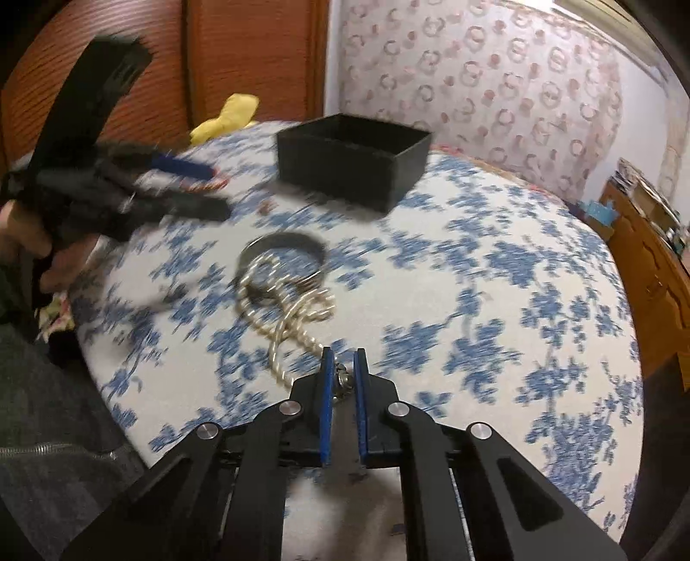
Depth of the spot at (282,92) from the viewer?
991 mm
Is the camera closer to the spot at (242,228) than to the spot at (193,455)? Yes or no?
no
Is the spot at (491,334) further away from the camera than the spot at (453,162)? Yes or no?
no
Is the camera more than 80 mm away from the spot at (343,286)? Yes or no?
yes
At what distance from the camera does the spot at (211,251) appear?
189 mm
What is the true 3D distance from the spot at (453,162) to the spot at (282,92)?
1104 mm
